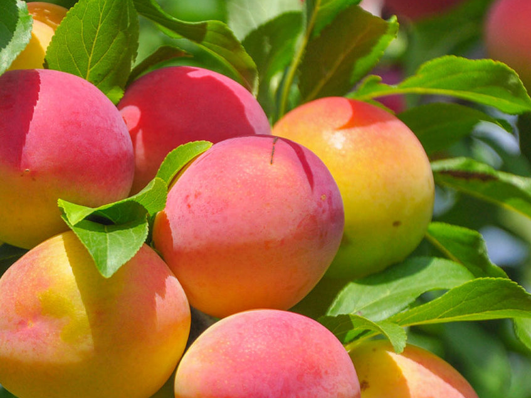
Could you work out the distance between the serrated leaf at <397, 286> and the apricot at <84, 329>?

9.9 centimetres.

